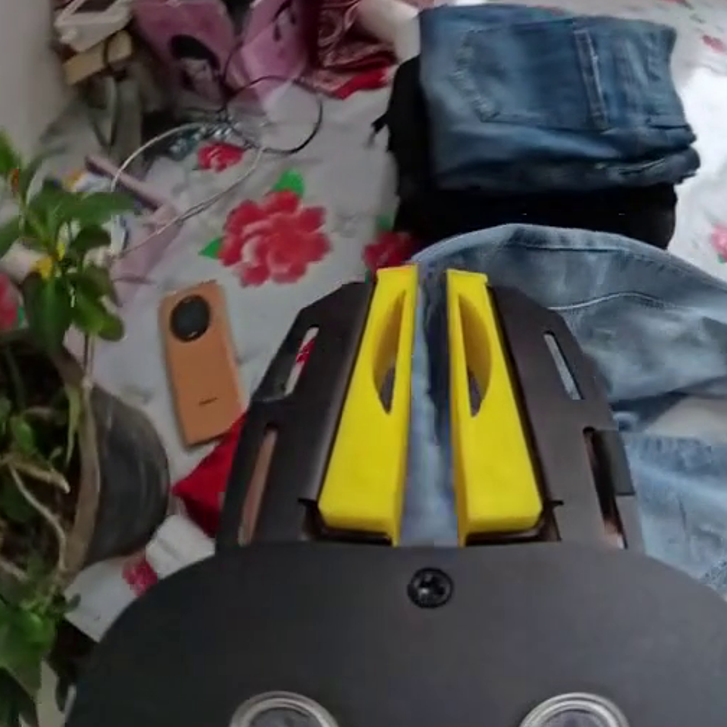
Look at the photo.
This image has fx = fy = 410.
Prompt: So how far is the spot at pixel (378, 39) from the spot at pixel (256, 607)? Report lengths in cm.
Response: 77.4 cm

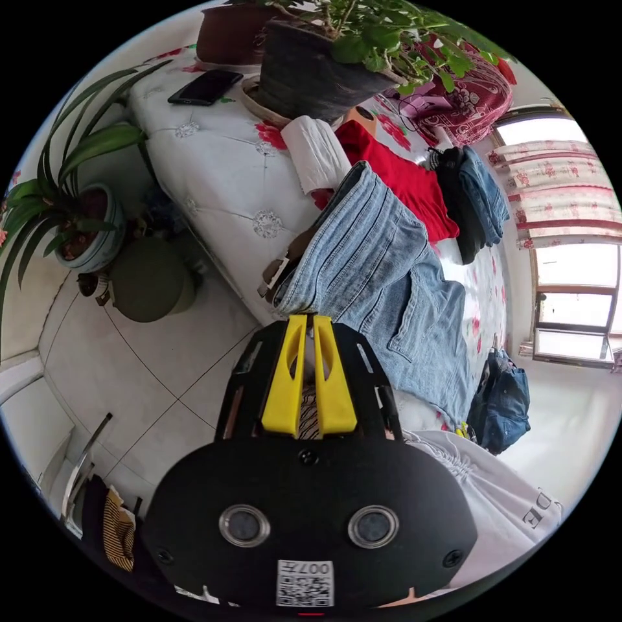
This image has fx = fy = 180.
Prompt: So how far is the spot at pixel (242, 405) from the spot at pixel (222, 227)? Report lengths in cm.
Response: 21.1 cm

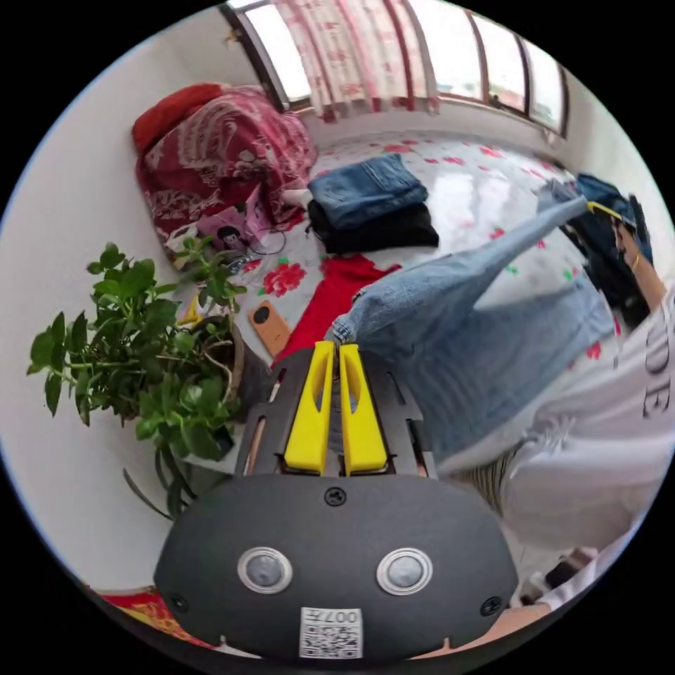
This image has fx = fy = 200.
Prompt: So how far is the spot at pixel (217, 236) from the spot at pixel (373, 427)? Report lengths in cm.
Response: 91.6 cm

